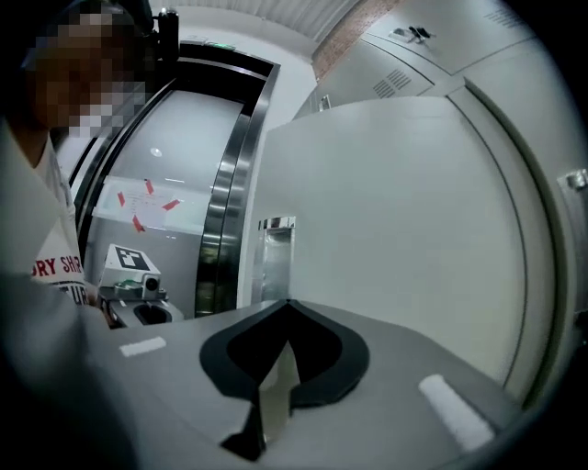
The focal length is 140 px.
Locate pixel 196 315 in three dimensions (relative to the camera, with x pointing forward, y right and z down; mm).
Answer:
(528, -473, 395)

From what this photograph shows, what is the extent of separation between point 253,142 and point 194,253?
63.2 centimetres

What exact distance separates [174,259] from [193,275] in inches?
4.94

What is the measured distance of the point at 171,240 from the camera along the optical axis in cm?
55.1

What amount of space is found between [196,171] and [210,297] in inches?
27.42

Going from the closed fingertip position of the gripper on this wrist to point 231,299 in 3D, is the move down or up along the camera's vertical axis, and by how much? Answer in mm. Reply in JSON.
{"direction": "down", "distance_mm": 188}

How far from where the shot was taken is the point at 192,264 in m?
0.583

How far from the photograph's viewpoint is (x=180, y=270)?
1.802 feet

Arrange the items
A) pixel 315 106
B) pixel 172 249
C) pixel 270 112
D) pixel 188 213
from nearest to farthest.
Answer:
pixel 315 106
pixel 172 249
pixel 188 213
pixel 270 112

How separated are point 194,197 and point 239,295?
56.4 cm

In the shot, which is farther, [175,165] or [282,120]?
[282,120]

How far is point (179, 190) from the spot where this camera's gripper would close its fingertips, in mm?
838

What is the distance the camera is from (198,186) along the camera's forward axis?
2.169ft

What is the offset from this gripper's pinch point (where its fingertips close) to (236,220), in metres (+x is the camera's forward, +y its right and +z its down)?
(0.411, -0.219, -0.103)

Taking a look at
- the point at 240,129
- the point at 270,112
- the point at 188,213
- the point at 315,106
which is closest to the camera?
the point at 315,106

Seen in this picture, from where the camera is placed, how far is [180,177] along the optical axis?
614 mm

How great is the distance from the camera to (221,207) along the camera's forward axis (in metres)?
0.693

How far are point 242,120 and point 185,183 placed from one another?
66.0 centimetres

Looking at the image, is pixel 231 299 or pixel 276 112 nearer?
pixel 231 299

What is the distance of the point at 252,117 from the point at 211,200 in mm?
528

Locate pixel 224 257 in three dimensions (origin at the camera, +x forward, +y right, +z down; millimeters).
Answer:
(471, -254, 88)

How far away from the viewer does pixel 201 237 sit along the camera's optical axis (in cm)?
63.0

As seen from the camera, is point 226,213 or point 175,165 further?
point 175,165

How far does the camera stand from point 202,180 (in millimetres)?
677

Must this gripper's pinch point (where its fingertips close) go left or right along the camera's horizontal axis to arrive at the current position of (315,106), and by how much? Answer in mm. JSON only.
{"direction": "right", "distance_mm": 80}

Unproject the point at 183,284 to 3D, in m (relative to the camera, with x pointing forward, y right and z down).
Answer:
(0.543, -0.536, 0.245)

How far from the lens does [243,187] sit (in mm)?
554
